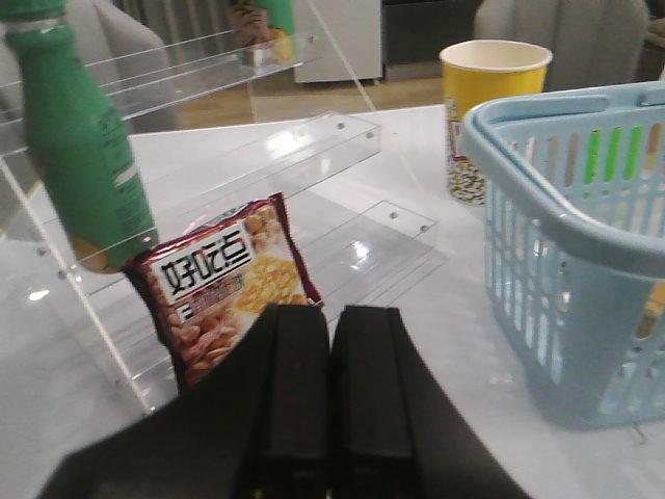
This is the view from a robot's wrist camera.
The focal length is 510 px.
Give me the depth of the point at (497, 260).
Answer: I'd say 43.7 cm.
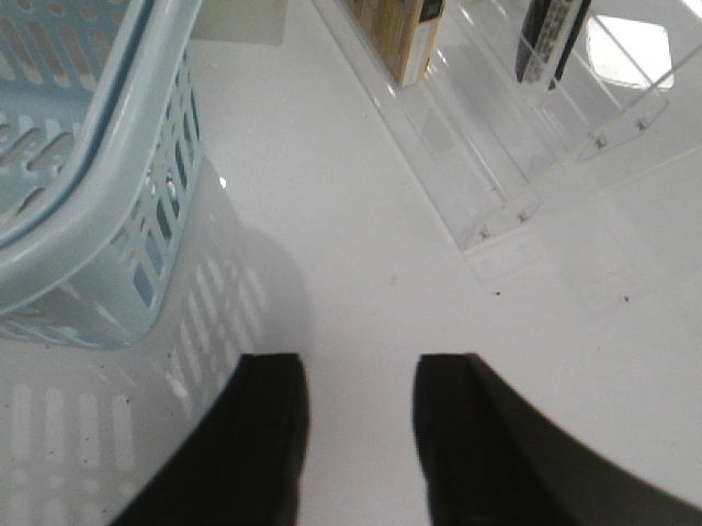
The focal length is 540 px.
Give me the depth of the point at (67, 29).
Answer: I'd say 33.2 cm.
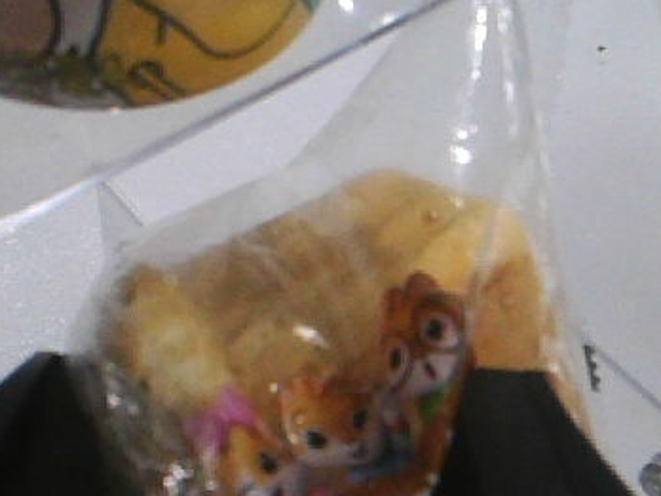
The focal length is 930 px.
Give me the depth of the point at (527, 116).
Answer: I'd say 40.5 cm.
